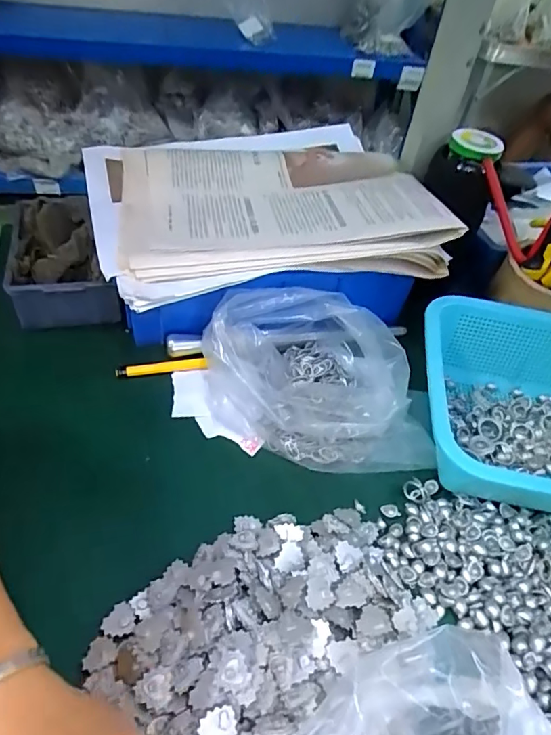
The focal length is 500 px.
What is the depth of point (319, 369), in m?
0.376
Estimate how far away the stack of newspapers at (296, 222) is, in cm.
46.7
